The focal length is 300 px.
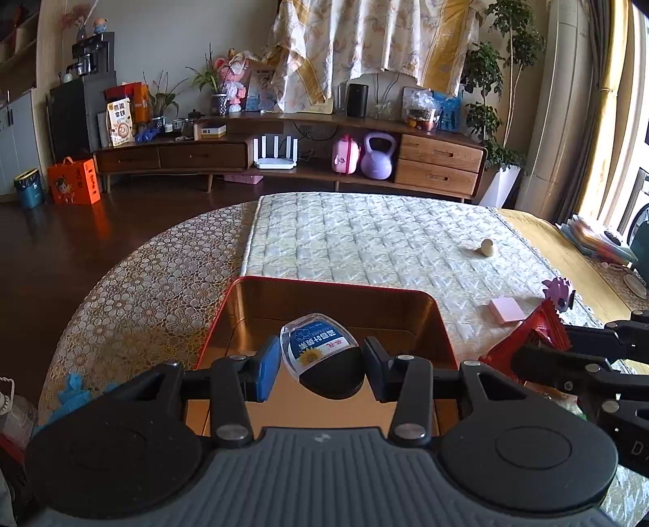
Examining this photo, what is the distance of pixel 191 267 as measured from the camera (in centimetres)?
38.5

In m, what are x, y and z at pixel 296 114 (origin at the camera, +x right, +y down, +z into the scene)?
(-0.142, -0.911, 1.612)

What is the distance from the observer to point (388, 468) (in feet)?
0.155

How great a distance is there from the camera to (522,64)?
121.0 cm

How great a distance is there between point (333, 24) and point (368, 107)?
59.5 cm

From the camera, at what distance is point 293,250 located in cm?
42.5

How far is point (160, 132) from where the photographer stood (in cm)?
169.1

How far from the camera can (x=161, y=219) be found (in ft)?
4.890

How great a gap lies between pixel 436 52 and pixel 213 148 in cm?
145.3

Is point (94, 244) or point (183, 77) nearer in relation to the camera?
point (94, 244)

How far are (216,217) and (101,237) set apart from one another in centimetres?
130.4

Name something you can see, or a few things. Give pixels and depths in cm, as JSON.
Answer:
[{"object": "quilted mat", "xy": [365, 243], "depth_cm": 45.2}, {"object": "red tin box", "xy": [325, 288], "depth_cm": 27.0}]

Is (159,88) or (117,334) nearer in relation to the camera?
(117,334)

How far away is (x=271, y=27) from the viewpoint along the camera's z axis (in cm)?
133.6

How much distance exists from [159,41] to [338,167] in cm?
158.0

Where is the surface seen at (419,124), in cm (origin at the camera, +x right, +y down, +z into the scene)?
(57.7, -85.2, 157.0)

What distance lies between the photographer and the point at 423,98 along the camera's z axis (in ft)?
4.769

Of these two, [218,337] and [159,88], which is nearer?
[218,337]
